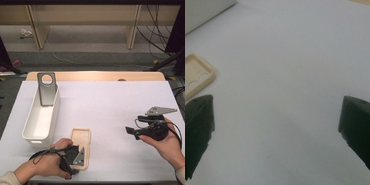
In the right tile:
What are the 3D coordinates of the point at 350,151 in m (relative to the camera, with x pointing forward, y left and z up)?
(0.186, -0.077, -0.063)

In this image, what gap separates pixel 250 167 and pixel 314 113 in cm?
10.0

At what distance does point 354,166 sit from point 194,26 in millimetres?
369

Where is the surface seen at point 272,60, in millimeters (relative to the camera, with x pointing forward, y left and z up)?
(274, 9, 52)

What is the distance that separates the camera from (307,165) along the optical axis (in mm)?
181

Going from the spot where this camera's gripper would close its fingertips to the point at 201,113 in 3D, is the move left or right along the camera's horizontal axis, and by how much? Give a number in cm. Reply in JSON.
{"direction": "left", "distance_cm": 3.4}

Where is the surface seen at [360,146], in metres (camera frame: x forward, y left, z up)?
(0.086, -0.040, -0.027)

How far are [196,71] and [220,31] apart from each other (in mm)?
110

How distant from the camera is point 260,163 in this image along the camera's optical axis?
18.4 centimetres

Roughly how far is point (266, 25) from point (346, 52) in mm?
160

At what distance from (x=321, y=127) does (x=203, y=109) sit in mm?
156

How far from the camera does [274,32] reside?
31.7 centimetres

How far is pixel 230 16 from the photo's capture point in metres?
0.363

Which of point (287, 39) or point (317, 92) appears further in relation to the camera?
point (287, 39)

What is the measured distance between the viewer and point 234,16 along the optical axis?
0.362 meters

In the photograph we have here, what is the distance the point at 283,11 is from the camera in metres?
0.355

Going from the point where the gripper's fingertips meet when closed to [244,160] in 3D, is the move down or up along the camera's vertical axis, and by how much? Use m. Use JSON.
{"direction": "down", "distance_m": 0.070}

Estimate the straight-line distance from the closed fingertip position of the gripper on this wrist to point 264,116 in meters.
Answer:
0.109

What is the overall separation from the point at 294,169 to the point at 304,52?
179mm

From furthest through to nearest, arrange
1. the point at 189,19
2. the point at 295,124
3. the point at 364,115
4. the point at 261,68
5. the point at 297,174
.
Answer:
the point at 189,19 > the point at 261,68 > the point at 295,124 > the point at 297,174 > the point at 364,115

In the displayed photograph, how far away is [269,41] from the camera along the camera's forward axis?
0.991ft

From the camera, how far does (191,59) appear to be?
0.960ft

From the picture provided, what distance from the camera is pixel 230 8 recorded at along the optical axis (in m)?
0.383

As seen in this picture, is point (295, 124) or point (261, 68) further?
point (261, 68)

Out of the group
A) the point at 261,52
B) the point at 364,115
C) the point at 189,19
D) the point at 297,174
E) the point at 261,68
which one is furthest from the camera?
the point at 189,19

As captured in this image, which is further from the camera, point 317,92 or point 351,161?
point 317,92

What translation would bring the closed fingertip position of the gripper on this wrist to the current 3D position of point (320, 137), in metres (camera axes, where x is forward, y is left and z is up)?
(0.084, -0.051, -0.045)
